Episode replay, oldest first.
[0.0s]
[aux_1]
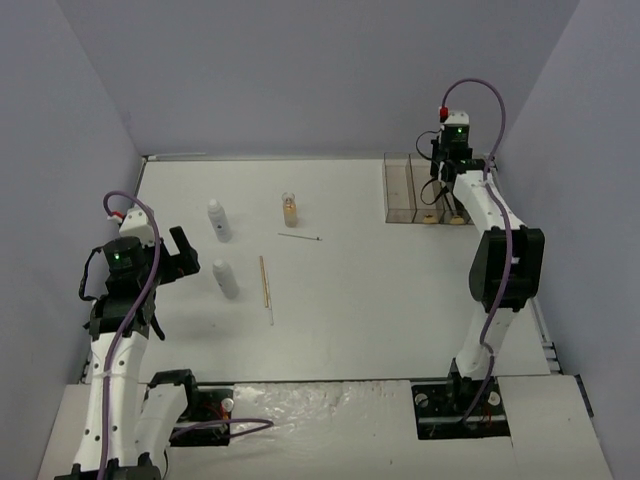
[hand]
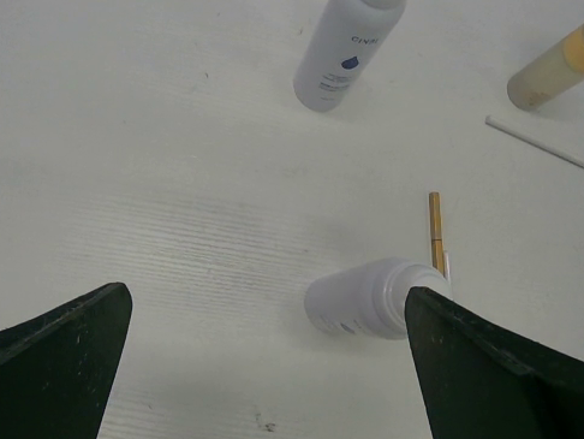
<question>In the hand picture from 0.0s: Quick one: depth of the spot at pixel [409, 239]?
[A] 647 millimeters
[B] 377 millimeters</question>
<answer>[B] 377 millimeters</answer>
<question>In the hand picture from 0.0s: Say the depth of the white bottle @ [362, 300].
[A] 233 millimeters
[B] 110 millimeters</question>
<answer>[A] 233 millimeters</answer>
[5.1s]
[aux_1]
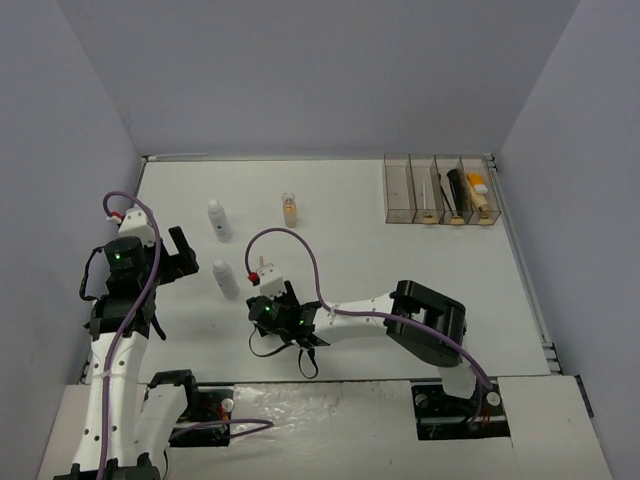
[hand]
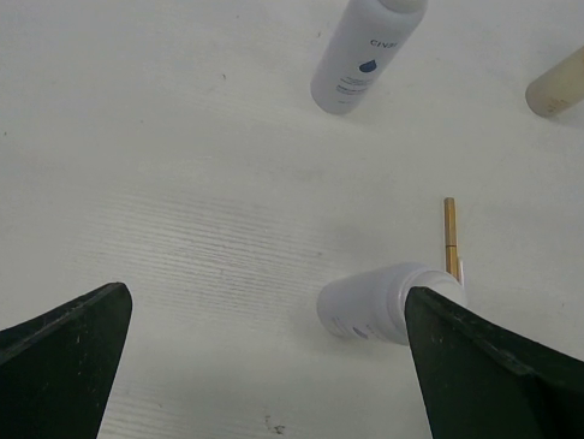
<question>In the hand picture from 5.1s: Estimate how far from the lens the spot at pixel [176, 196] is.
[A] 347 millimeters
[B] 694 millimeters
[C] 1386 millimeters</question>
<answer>[A] 347 millimeters</answer>
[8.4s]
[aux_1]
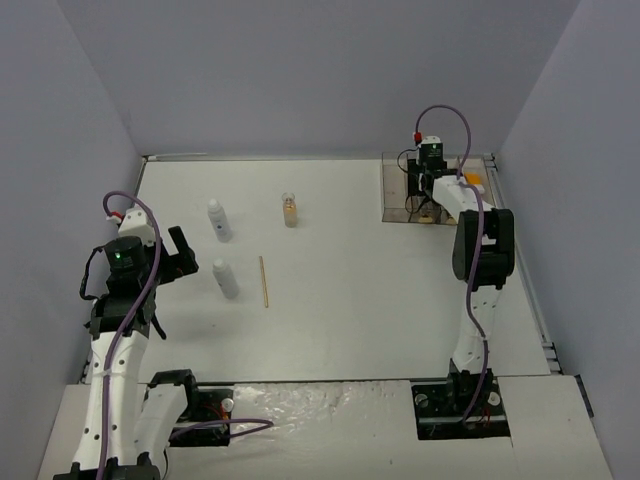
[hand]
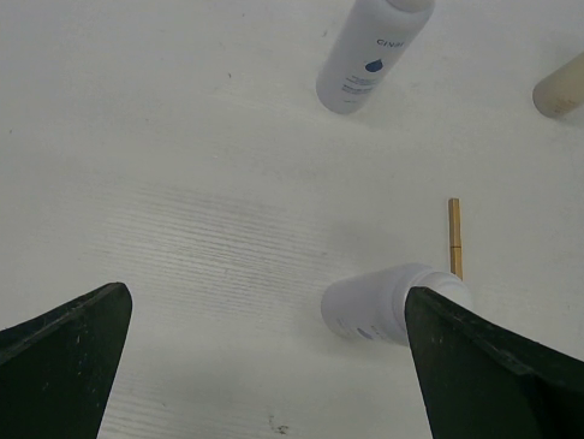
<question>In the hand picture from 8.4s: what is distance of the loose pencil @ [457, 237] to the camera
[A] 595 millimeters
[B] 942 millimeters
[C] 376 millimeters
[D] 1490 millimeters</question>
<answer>[C] 376 millimeters</answer>
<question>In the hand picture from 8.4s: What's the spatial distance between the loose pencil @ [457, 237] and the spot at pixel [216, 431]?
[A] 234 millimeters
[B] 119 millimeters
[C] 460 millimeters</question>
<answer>[A] 234 millimeters</answer>
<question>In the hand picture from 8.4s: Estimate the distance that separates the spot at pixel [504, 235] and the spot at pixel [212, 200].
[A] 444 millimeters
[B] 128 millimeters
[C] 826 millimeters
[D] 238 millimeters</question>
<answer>[D] 238 millimeters</answer>
